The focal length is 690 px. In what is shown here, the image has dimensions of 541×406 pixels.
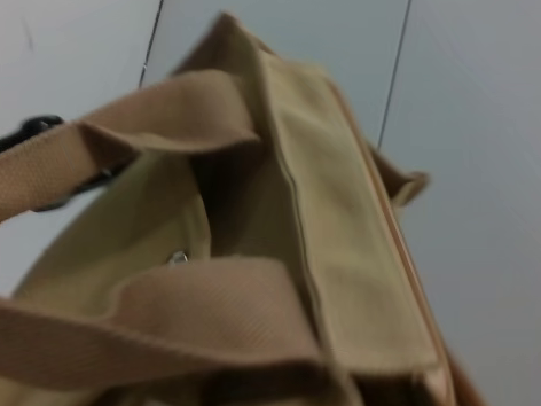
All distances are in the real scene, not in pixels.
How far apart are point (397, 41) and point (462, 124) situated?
119 millimetres

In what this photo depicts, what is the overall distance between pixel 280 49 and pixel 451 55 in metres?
0.21

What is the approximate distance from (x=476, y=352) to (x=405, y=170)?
6.81 inches

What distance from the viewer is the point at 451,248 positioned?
60.7 cm

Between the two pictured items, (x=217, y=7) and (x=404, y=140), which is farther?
(x=217, y=7)

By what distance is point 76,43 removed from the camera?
0.83m

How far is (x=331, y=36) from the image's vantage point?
0.73 metres

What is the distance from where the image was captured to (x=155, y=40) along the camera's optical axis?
0.91m

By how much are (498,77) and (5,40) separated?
1.706 feet

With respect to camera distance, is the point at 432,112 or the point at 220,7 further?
the point at 220,7

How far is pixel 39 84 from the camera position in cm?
80.7

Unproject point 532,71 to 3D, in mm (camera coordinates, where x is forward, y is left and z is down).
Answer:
(590, -224, -112)

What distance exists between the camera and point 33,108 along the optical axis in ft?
2.64

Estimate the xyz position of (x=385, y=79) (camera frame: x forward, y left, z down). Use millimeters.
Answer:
(679, -114, -122)

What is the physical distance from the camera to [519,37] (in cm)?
60.5

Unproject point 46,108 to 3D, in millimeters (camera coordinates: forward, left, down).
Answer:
(817, 261, -111)

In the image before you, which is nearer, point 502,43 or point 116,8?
point 502,43

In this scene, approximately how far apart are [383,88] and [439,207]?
13.7 cm

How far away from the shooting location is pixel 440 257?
2.014 feet

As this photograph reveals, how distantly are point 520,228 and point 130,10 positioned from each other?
567mm

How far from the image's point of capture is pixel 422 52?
661 mm
